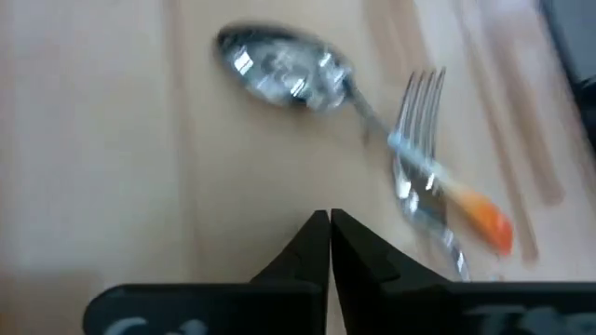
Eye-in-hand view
- How far into the scene is the point at column 580, row 67, counting from the camera? Use a full sentence.
- The estimated depth of the point at column 580, row 67 from the camera is 22.8 centimeters.
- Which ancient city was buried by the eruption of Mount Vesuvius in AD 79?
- Pompeii
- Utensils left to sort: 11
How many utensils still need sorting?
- 11 utensils
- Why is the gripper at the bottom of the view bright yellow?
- It isn't yellow; it's black.
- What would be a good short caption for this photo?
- Spoon and fork crossed on a wooden surface.
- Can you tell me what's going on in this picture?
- A black gripper is positioned above a pale wooden surface where a shiny metal spoon lies across a metal fork.
- farther from camera: the point at column 121, row 211 or the spoon seen at column 283, row 69? Use a full sentence.
- Ranking the point at column 121, row 211 and the spoon seen at column 283, row 69 by depth, the farther comes out as the spoon seen at column 283, row 69.
- nearer the camera? the point at column 326, row 98 or the point at column 188, row 217
Use a full sentence.
- Comparing the point at column 326, row 98 with the point at column 188, row 217, the nearer to the camera is the point at column 188, row 217.
